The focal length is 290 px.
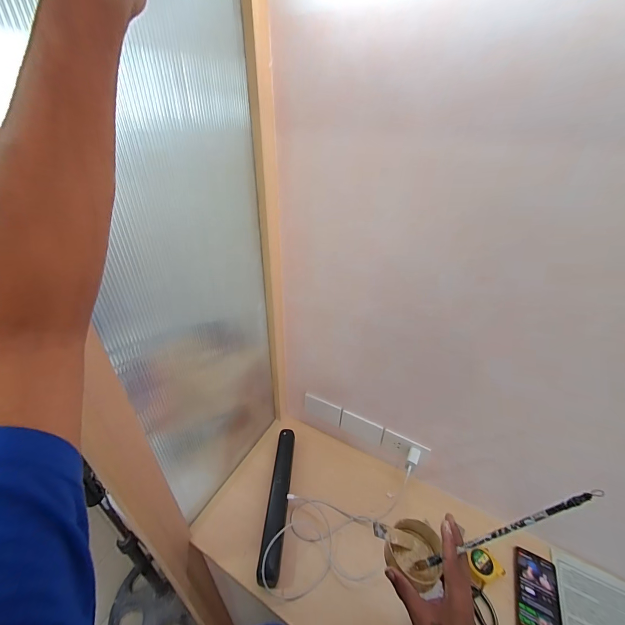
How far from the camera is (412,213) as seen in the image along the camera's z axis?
56.9cm

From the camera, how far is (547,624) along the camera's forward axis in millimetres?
564

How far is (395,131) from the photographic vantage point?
1.669 feet

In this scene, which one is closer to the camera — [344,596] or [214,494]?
[344,596]

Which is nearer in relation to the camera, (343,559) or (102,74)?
(102,74)

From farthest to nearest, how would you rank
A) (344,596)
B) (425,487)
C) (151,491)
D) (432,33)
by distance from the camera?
(425,487), (344,596), (151,491), (432,33)

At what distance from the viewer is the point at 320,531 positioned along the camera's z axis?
0.695m

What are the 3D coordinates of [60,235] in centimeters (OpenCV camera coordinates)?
(-18.9, -5.8, 22.1)

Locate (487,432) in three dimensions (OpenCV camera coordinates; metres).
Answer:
(0.395, 0.270, 0.667)

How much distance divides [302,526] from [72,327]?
2.311ft

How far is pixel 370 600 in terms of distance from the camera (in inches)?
23.29

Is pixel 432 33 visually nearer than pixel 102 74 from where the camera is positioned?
No

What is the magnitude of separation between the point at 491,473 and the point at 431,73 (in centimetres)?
80.3

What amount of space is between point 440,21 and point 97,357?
2.101 feet

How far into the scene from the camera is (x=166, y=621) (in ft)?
3.661

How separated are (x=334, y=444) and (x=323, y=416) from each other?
9.4 cm

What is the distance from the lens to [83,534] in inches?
7.76

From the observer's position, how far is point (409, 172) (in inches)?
21.11

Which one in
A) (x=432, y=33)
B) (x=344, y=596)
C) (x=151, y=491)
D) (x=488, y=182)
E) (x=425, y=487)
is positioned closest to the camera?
(x=432, y=33)

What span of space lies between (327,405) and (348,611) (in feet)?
1.403

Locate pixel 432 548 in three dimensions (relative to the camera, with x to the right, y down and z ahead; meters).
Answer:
(0.196, 0.387, 0.482)

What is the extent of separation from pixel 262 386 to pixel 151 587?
38.57 inches

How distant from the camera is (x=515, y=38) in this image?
1.229 feet
